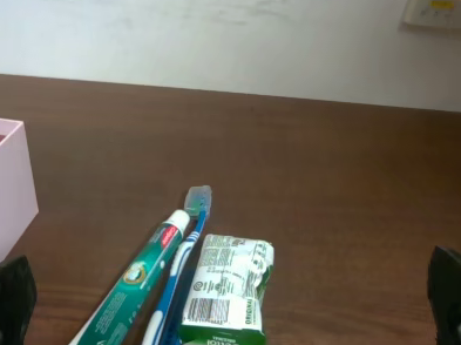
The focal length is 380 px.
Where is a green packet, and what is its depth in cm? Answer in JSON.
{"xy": [221, 324], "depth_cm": 23.2}
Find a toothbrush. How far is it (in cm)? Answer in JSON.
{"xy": [197, 207], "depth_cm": 35.3}
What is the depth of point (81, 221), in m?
0.342
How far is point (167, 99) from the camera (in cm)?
58.3
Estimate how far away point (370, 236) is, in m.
0.367
